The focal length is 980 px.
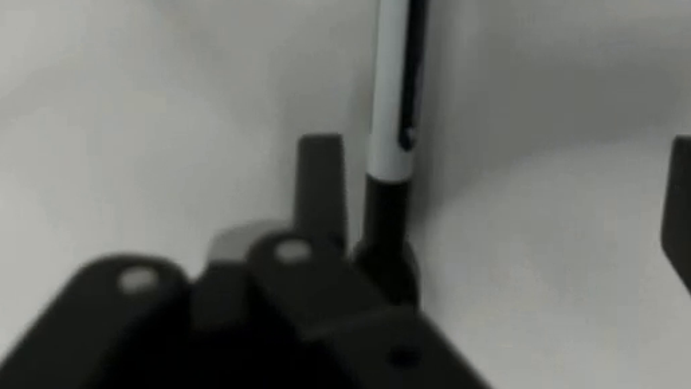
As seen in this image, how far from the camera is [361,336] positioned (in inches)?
3.99

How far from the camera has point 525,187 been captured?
0.208 m

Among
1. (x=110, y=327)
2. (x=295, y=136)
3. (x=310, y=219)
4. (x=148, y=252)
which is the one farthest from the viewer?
(x=148, y=252)

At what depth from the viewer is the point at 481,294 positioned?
8.75 inches

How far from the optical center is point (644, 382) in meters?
0.226

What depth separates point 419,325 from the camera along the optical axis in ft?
0.338

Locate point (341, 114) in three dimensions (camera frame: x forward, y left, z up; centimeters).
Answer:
(20.7, 0.1, 1.7)

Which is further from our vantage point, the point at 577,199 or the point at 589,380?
the point at 589,380

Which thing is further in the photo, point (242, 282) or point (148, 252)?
point (148, 252)

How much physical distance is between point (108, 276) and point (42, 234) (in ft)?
0.420

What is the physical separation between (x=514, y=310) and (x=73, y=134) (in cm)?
10.6

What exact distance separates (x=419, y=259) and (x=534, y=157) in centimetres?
3.6

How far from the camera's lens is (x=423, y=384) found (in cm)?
9.4

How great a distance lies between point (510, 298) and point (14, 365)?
13.8cm

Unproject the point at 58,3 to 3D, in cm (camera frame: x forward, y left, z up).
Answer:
(20.6, 6.2, 4.1)

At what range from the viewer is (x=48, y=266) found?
241 millimetres

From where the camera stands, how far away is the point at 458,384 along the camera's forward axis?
0.310ft

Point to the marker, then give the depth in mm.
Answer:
[405, 28], 188 mm
